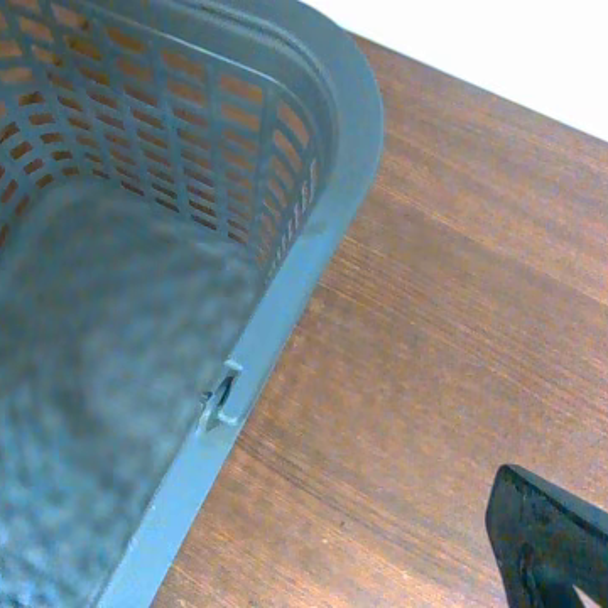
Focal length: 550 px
- tool tip to the grey basket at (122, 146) along axis (cm): 35.9
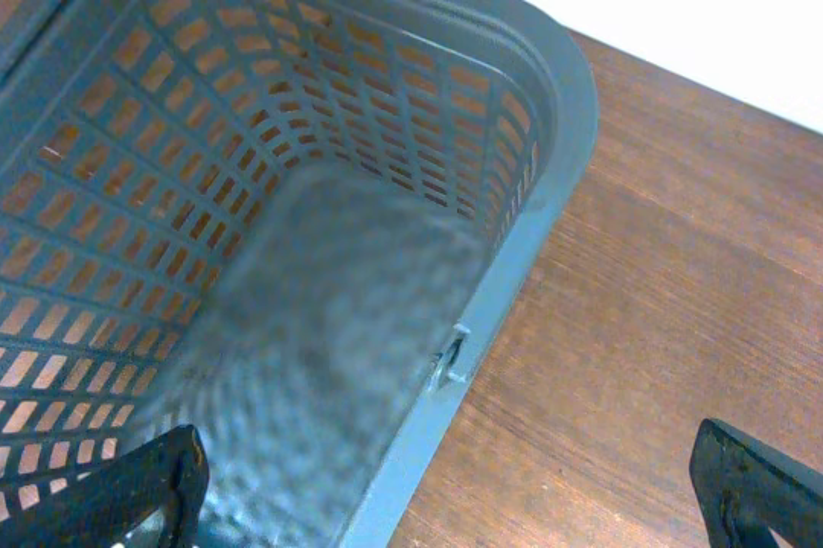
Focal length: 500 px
- tool tip to the grey basket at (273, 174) along axis (cm): 40.5
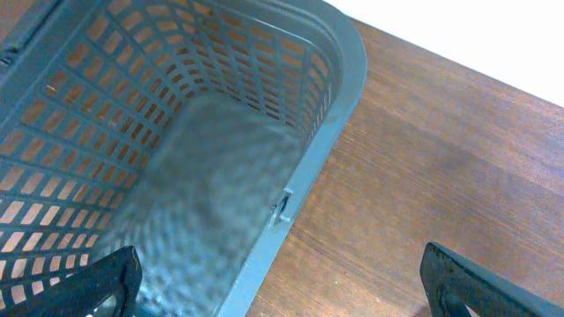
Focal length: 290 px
- tool tip to the grey basket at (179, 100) along axis (cm): 40.4
